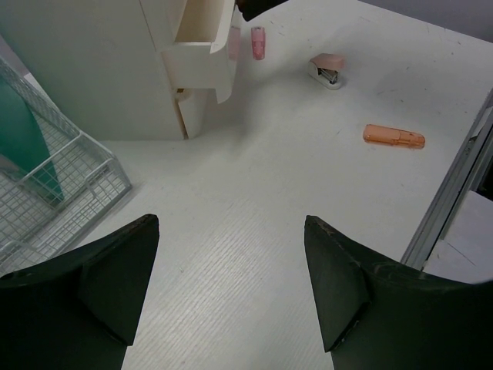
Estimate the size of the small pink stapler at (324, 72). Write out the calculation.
Actual span ~ 4.9 cm
Edge pixels: (323, 85), (328, 54)
Span in the image = sqrt((328 - 323)**2 + (85 - 54)**2) = 31 px
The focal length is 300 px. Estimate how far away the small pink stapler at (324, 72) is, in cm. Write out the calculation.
Depth = focal length * actual span / span in the image = 300 * 4.9 / 31 = 47.4 cm
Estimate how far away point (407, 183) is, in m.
0.410
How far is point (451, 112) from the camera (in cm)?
46.9
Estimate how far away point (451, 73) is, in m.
0.511
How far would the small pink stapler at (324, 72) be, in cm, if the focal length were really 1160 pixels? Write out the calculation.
Depth = focal length * actual span / span in the image = 1160 * 4.9 / 31 = 183.4 cm
